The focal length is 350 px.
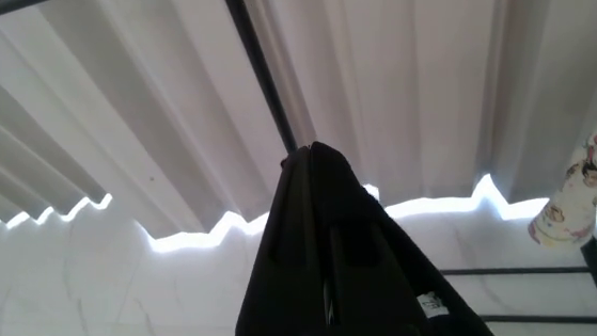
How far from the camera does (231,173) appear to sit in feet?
4.28

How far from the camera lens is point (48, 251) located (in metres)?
1.63

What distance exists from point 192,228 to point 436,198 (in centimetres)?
99.0

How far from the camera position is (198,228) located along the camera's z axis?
144.7 centimetres

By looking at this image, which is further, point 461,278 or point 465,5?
point 461,278

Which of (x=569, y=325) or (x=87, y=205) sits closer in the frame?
(x=569, y=325)

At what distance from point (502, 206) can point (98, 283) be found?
1647 millimetres

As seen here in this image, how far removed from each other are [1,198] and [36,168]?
381mm

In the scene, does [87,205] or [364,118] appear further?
[87,205]

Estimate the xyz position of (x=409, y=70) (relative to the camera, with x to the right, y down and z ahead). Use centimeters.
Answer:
(30.6, -26.9, 97.5)

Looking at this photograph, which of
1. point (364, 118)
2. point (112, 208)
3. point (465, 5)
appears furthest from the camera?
point (112, 208)

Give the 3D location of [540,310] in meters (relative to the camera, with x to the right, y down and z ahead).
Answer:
(0.712, 0.422, 1.047)

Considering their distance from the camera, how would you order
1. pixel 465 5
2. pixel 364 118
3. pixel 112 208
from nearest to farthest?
pixel 465 5, pixel 364 118, pixel 112 208

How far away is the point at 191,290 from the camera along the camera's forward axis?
52.95 inches

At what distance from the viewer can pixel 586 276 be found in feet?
3.50

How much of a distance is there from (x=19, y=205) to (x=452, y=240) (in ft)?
6.73

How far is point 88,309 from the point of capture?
4.627 ft

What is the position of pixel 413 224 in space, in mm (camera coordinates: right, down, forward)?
(418, 207, 1284)

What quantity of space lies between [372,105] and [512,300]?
0.73m

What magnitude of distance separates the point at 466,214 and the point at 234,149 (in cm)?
86.0

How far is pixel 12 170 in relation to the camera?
5.084 ft

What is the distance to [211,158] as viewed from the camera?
49.30 inches

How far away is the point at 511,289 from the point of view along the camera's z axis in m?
1.10
